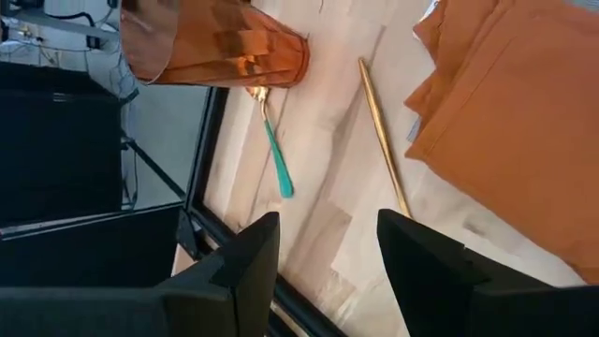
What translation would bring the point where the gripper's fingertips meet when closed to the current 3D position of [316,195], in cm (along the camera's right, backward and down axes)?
(0.6, -22.3, 0.7)

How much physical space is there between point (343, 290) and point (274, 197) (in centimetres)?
13.2

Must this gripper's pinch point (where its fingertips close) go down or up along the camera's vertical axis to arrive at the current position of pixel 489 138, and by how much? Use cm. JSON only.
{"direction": "up", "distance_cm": 4.1}

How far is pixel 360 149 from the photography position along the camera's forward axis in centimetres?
29.4

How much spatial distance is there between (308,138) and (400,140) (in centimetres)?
10.2

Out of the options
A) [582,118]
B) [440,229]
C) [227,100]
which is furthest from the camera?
[227,100]

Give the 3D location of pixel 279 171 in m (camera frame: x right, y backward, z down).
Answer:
(-0.027, -0.359, 0.001)

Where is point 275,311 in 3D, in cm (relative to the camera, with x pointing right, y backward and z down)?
(-3.3, -38.0, 17.6)

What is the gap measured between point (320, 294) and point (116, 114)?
8.558 feet

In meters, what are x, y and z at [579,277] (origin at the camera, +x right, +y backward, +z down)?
(0.187, -0.202, 0.072)

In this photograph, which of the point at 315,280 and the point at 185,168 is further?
the point at 185,168

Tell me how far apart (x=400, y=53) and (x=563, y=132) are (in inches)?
5.31

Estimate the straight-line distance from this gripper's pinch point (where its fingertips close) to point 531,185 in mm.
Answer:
157

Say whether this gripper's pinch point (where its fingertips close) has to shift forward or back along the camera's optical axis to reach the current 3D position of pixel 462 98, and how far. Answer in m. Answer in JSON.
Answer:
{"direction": "forward", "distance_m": 0.098}

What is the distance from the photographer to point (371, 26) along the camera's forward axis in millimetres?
275

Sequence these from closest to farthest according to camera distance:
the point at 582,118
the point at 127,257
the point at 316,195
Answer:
the point at 582,118 → the point at 316,195 → the point at 127,257

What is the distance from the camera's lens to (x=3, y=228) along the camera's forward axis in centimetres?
197.4

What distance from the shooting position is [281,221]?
0.369 m

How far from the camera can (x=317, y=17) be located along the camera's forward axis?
309mm

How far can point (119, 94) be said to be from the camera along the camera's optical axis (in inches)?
96.97

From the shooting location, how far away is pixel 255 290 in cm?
7.2

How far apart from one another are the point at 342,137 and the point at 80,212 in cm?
269.1

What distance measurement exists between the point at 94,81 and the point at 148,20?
3.040m

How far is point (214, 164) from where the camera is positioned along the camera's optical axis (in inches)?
17.34

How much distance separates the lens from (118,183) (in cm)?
251.0

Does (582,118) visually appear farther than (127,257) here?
No
